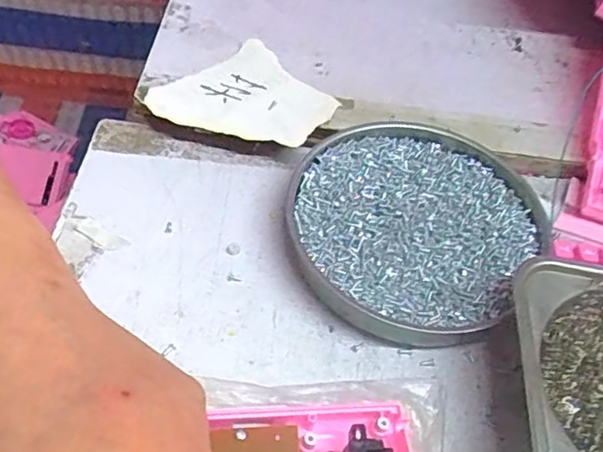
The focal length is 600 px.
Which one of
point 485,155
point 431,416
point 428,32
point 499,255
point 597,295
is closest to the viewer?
point 431,416

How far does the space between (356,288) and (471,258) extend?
66 mm

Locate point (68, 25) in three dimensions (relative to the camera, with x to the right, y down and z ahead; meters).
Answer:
(-0.459, -0.395, 1.190)

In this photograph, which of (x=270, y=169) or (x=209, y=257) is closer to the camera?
(x=209, y=257)

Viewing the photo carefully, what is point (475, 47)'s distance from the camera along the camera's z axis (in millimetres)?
445

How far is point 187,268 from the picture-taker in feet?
1.019

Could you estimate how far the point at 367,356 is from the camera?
29.2cm

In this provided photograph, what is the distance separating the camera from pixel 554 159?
0.373 meters

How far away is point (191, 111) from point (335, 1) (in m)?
0.174

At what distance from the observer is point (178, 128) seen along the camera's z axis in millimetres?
364

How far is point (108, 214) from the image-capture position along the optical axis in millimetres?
323

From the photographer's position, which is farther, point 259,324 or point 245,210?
point 245,210

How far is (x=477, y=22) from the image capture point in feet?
1.540

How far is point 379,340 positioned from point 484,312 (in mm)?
52

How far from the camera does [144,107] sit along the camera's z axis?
0.355m

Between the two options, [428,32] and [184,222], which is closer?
[184,222]

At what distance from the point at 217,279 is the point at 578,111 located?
10.10 inches

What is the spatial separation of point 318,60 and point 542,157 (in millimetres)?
157

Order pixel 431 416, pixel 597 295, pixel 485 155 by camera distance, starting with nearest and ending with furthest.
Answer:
pixel 431 416 < pixel 597 295 < pixel 485 155

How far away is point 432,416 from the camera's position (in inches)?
9.45

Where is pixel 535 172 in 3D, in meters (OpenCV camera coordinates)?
(0.147, -0.034, 0.379)

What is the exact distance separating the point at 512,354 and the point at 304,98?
0.642 ft

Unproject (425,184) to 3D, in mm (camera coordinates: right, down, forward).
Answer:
(71, -24, 349)
